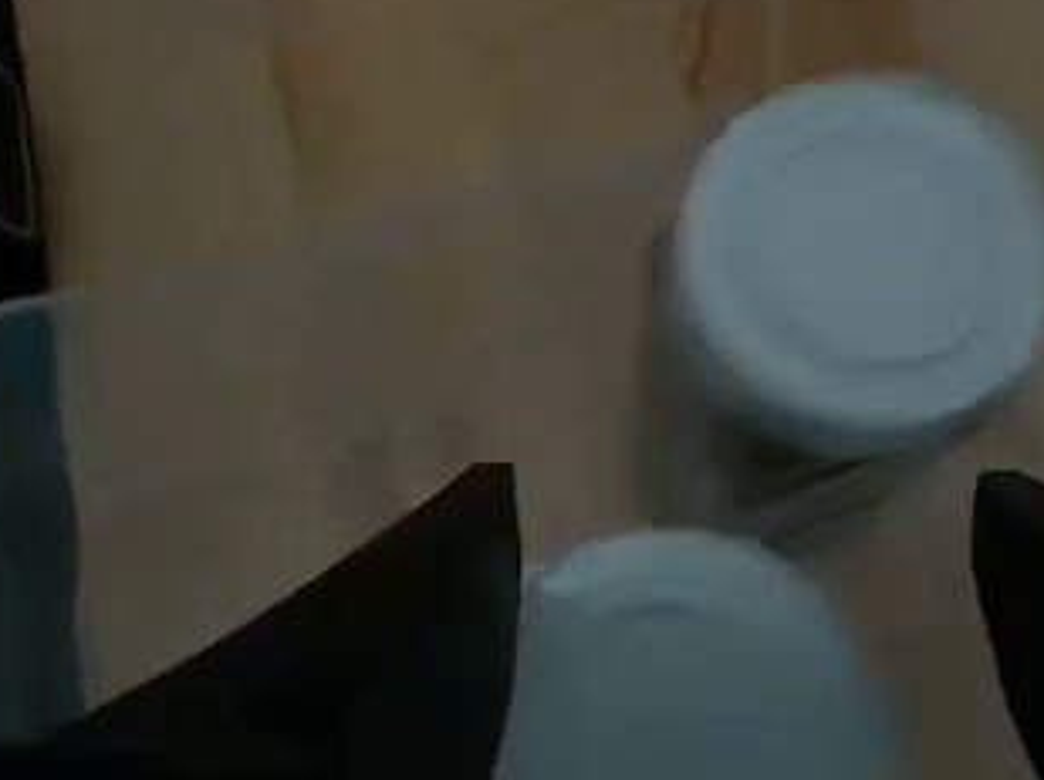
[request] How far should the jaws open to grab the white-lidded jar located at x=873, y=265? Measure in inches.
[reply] 1.8 in
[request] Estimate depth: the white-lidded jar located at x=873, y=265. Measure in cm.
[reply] 12.6 cm
